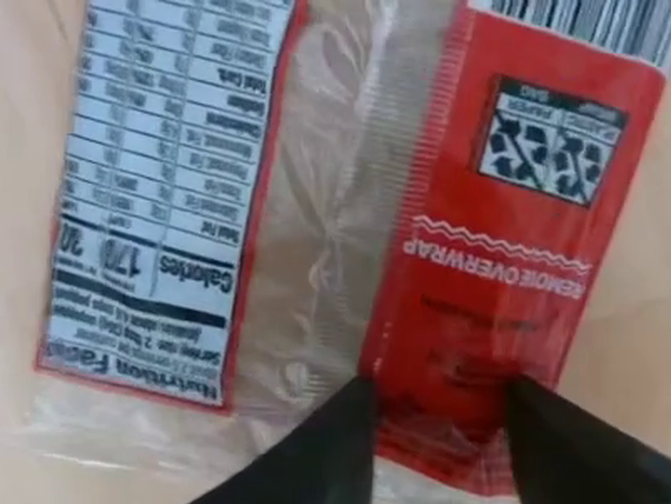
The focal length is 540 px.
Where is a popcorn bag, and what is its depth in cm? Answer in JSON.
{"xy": [353, 159], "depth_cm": 10.2}
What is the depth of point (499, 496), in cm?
11.8
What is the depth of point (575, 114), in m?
0.087
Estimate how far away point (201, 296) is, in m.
0.108
